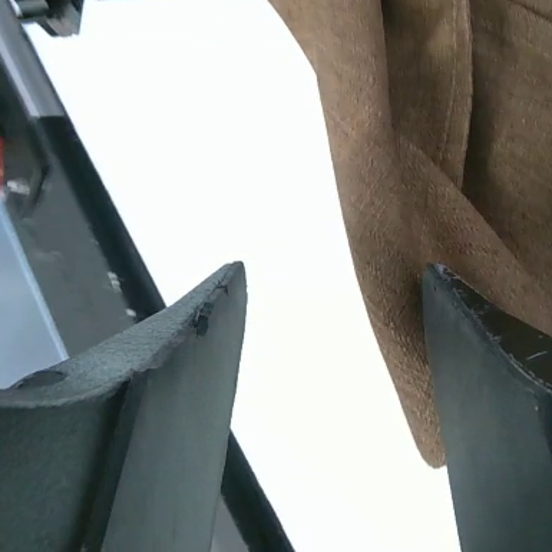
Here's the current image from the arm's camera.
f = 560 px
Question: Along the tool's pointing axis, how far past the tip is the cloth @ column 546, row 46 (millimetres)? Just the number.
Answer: 61

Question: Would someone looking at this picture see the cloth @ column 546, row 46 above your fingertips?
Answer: yes

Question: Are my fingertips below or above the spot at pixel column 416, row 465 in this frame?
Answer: above

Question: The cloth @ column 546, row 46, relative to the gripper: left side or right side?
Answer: right

